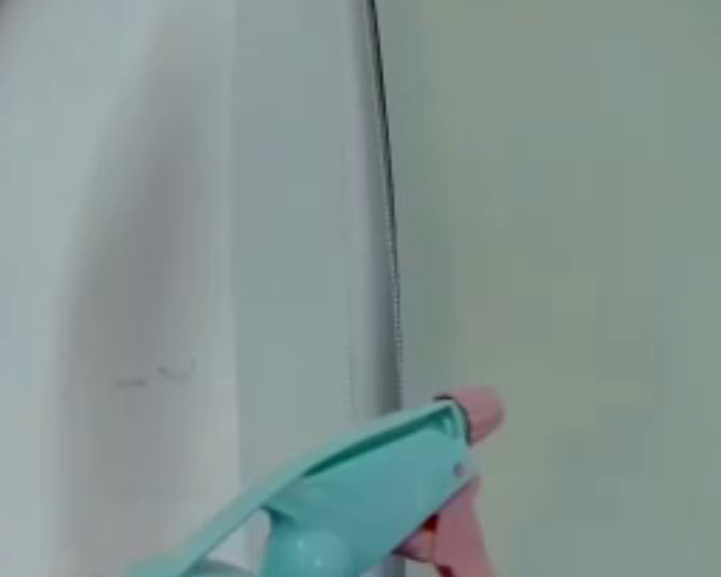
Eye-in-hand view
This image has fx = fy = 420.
**Question:** Tell me which of pixel (404, 63) and pixel (646, 102) sits nearer to the lens.
a. pixel (404, 63)
b. pixel (646, 102)
**Answer:** b

**Question:** What's the as-the-crow-flies distance from pixel (404, 63) to pixel (150, 448)?
a. 15.9 inches
b. 29.0 inches
c. 8.7 inches
**Answer:** a

**Question:** Which one is deeper in the image, pixel (150, 448) or pixel (305, 133)?
a. pixel (305, 133)
b. pixel (150, 448)
**Answer:** a

**Question:** If I drew a straight line from pixel (94, 195) to pixel (412, 139), how long would it be?
a. 23.7 inches
b. 11.9 inches
c. 5.9 inches
**Answer:** b

